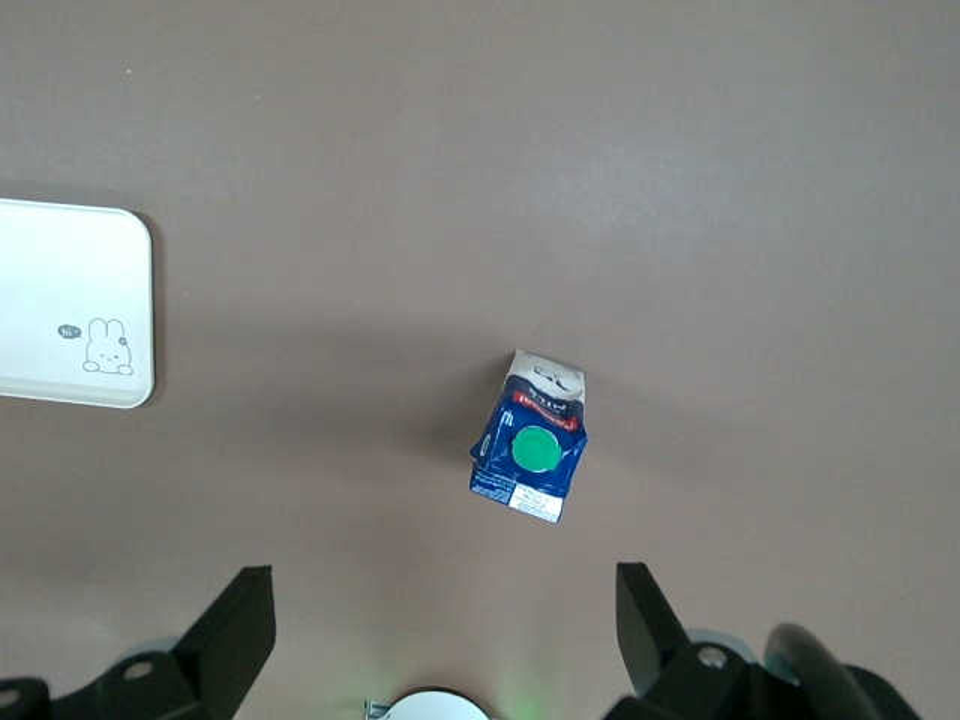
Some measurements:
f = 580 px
| farther from viewpoint the milk at (528,443) vs the tray at (69,306) | The tray |
| the milk at (528,443) measured width | 0.072 m |
